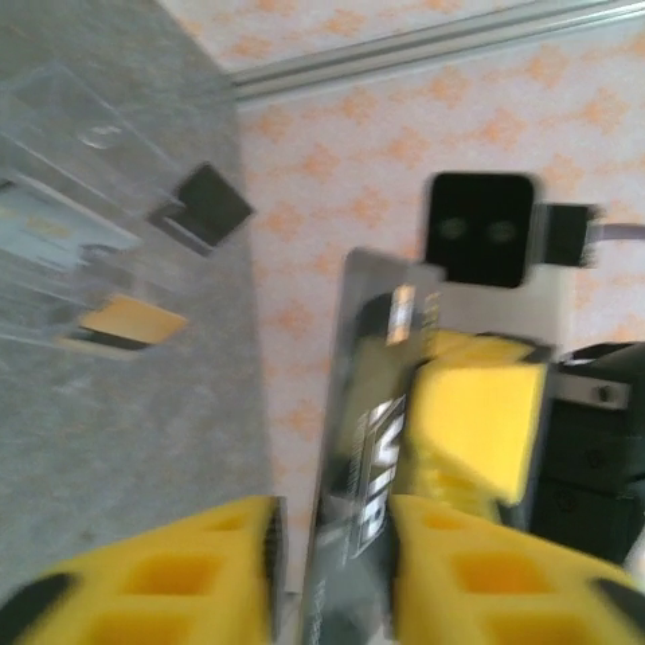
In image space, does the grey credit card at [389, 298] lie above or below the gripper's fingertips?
Above
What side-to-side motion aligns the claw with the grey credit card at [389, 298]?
Right 1.0cm
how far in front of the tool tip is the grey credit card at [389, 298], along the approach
1.6cm
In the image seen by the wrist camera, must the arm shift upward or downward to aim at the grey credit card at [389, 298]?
Up
